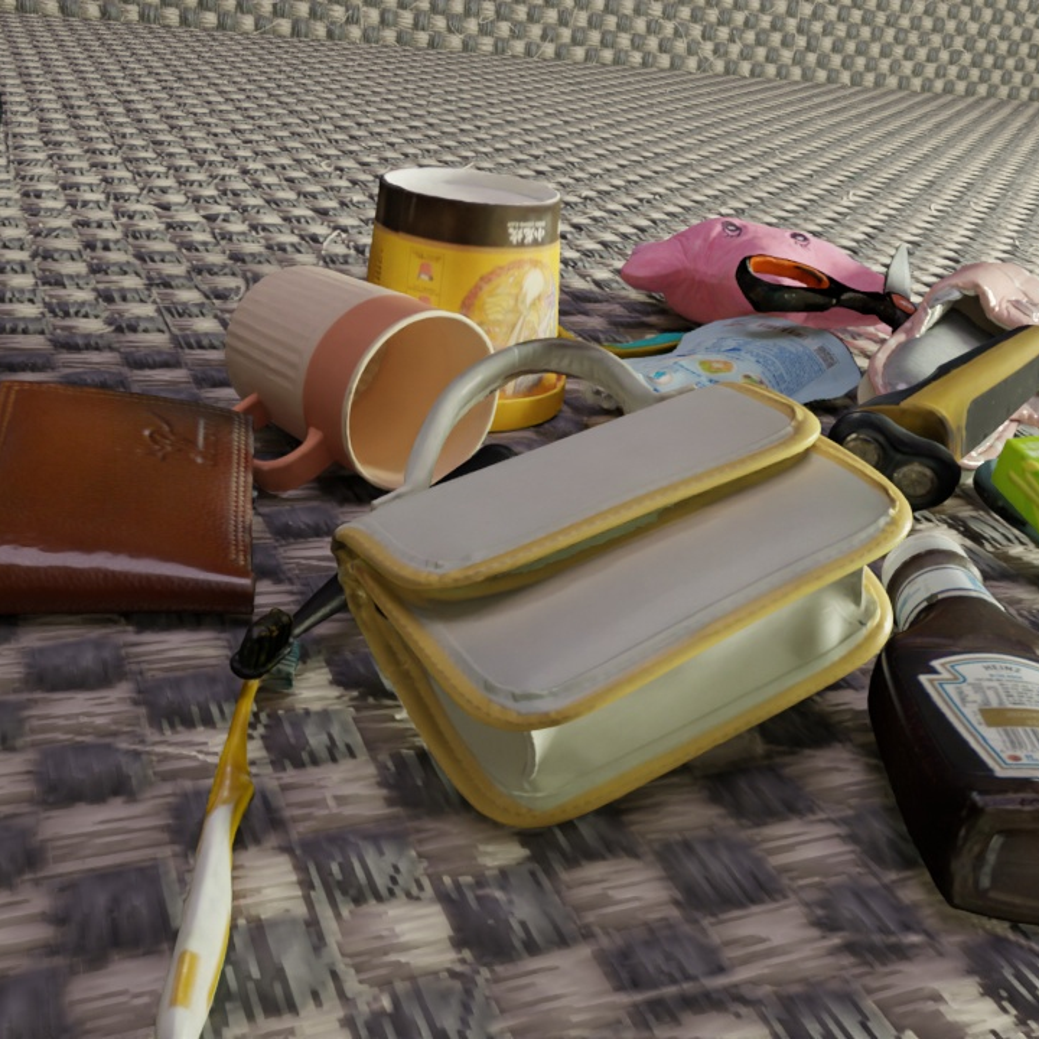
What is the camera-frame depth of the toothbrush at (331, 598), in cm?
50.0
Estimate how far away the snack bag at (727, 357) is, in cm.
74.3
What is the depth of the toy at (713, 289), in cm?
88.9
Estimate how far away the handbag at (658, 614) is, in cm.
43.9
